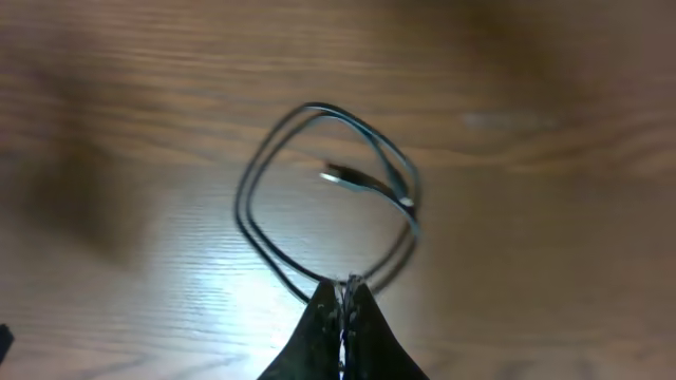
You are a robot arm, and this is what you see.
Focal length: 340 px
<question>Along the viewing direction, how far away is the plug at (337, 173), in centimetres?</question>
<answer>29.5 centimetres</answer>
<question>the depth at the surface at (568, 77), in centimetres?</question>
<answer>28.9 centimetres</answer>
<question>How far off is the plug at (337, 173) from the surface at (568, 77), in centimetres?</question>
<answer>21.3 centimetres</answer>
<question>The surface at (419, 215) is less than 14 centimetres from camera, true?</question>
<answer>nope</answer>
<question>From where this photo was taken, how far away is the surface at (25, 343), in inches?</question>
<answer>12.2 inches</answer>
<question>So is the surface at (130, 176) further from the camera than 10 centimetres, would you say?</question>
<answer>yep</answer>
